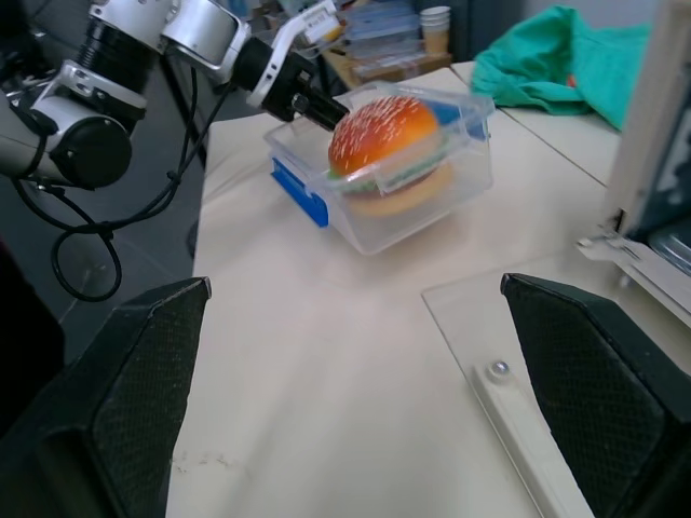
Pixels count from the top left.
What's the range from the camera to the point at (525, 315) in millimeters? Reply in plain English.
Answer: The depth is 91 mm.
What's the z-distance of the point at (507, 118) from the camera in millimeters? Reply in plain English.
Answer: I'd say 517 mm.
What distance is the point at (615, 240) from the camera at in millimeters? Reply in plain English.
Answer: That's 282 mm.
